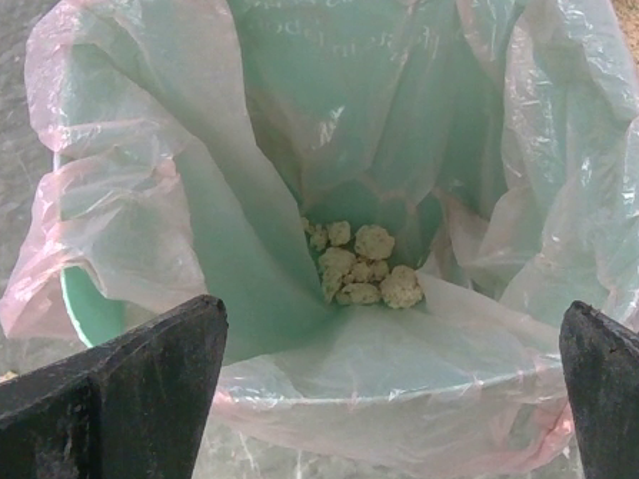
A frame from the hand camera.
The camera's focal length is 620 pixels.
What's the distance to the spot at [525, 212] from the camera position? Answer in meters. A rough figure will do. Leave out the unit.
0.30

In terms of distance from the camera, does the spot at [210, 27] exceed the spot at [433, 147]? (Y/N)
N

Say which is more distant from the camera: the spot at [270, 156] or the spot at [543, 165].
spot at [270, 156]

